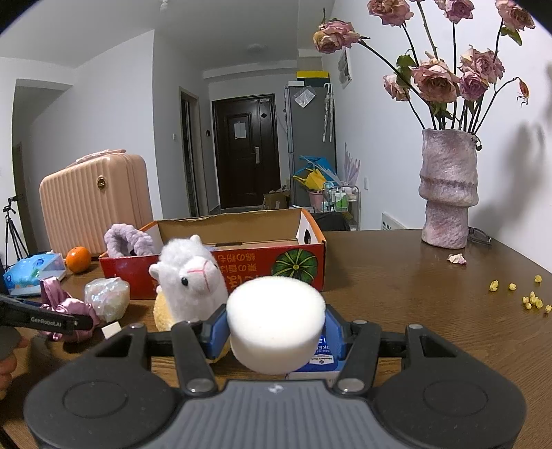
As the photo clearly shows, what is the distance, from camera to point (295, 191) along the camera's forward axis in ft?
9.770

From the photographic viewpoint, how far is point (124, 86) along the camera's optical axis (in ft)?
6.863

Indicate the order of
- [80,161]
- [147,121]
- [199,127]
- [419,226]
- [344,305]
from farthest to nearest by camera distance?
[199,127], [147,121], [419,226], [80,161], [344,305]

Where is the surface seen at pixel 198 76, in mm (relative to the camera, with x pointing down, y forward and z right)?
(-2889, 3433, -1307)

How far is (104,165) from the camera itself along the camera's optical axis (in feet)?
1.389

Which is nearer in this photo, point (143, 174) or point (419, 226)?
point (143, 174)

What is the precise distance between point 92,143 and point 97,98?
0.577 m

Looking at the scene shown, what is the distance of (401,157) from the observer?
1090mm

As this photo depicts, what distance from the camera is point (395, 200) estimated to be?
47.96 inches

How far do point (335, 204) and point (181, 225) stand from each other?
4.910 feet

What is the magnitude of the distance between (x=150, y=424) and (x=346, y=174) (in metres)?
2.467

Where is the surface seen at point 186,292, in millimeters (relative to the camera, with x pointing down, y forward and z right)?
(31, 175, -65)

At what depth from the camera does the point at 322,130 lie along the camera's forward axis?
2682 mm

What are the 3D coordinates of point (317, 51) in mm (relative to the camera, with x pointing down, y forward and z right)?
(-2753, 2768, 561)

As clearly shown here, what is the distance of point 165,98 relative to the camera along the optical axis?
8.093ft

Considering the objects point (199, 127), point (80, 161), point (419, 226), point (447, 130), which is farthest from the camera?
point (199, 127)

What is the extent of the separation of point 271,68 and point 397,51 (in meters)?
3.583

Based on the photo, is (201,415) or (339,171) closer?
(201,415)

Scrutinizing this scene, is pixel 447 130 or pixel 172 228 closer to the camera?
pixel 447 130

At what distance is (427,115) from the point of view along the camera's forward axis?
76.4 centimetres

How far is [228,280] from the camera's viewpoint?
0.323m

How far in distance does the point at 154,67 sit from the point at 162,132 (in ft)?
2.686

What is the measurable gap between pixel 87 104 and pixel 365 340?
3.621 meters
